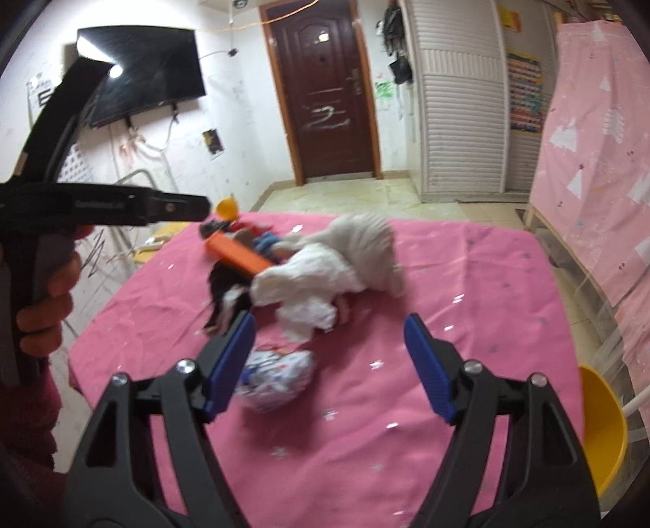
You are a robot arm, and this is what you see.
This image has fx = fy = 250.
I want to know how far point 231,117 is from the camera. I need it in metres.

1.772 m.

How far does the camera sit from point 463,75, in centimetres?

123.0 cm.

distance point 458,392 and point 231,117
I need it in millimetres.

2270 mm.

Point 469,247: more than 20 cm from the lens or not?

Yep.

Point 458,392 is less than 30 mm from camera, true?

Nope.

